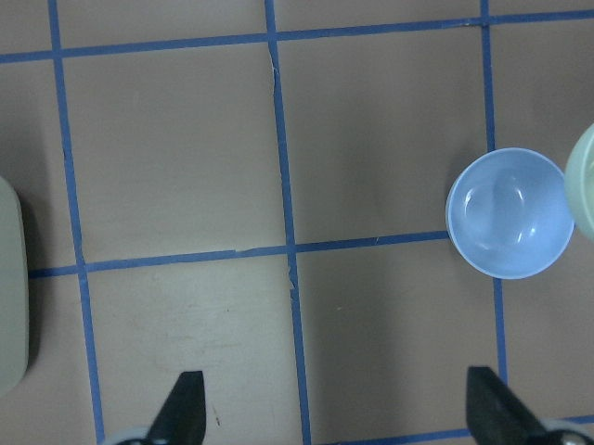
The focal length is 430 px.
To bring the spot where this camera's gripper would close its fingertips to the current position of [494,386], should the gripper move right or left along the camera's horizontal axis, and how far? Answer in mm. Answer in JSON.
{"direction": "right", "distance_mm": 46}

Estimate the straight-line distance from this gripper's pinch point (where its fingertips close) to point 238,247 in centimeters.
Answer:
34.8

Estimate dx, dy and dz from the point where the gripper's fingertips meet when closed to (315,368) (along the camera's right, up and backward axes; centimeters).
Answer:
(0.5, -11.5, -34.5)

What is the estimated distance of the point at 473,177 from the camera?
0.48 metres

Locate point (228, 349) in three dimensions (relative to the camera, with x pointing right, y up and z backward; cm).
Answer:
(-8.5, -15.1, -50.4)

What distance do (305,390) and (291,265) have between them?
150mm

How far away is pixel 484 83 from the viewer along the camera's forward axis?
49.5cm

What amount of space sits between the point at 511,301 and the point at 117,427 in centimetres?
49.1

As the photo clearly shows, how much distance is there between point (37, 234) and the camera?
0.49 metres

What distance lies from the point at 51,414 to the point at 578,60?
29.26 inches

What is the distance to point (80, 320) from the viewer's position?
498 millimetres

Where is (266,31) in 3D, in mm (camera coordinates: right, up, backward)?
(-39, 215, -484)

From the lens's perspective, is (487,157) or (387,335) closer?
(487,157)

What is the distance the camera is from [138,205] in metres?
0.49

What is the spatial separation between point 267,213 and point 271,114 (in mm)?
113

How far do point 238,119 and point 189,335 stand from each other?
25.7 centimetres

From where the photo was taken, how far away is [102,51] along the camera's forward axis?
48.0 cm

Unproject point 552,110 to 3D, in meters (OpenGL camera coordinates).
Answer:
(0.294, 0.130, -0.500)

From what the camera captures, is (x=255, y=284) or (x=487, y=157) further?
(x=255, y=284)

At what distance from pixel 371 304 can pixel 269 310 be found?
12.0 cm

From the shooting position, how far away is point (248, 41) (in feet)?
1.59

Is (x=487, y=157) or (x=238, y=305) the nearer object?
(x=487, y=157)

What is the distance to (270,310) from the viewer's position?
0.50 metres

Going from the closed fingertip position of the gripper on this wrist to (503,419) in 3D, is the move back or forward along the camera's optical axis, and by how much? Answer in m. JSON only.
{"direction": "back", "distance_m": 0.042}

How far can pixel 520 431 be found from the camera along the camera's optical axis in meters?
0.11
